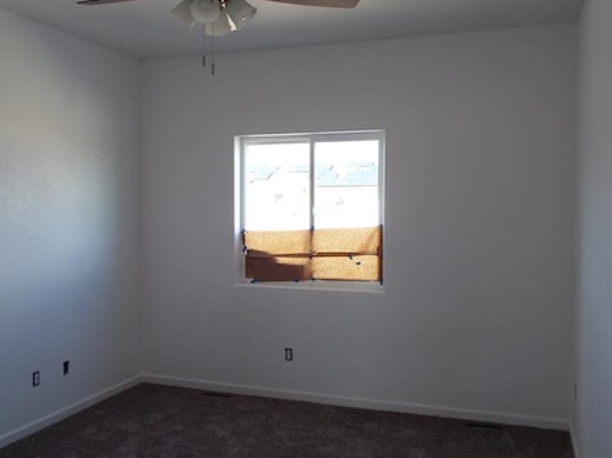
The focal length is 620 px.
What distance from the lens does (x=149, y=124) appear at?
508 cm

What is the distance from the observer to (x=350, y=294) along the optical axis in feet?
15.2

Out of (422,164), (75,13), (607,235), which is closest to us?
(607,235)

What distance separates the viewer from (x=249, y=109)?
15.8 feet

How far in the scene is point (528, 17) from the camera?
4.03 m

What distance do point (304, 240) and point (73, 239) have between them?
173 cm

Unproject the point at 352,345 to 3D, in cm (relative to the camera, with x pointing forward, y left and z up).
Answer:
(462, -35, -87)

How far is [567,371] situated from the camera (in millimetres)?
4205

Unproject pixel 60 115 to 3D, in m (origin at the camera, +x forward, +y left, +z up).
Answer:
(4.16, 1.69, 0.79)

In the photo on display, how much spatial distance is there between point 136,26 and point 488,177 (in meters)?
2.58

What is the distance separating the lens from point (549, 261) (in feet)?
13.9

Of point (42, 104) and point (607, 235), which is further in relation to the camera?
point (42, 104)

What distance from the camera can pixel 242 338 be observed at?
4.88 meters

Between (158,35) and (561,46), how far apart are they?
2.70m

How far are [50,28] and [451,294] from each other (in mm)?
3290

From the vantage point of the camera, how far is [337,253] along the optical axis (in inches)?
187

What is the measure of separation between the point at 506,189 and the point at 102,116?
2.97 metres

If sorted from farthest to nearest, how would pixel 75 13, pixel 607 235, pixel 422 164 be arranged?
1. pixel 422 164
2. pixel 75 13
3. pixel 607 235

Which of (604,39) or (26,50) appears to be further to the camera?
(26,50)

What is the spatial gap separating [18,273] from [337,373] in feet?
7.78

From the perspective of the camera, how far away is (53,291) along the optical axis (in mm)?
4126

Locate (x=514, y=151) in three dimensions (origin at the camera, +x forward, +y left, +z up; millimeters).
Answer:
(4265, -1390, 521)

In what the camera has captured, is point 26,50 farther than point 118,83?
No
